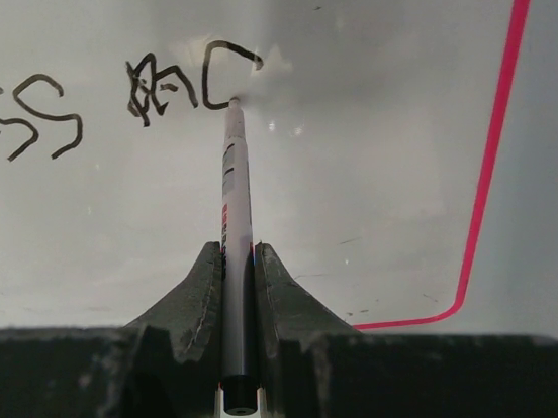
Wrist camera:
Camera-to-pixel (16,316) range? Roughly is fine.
31 cm.

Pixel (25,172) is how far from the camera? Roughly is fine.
21 cm.

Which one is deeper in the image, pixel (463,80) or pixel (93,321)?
Pixel (93,321).

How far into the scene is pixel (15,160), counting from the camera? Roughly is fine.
21 cm.

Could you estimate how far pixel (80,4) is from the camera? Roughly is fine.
16 cm.

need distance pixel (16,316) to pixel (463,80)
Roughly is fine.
33 cm.

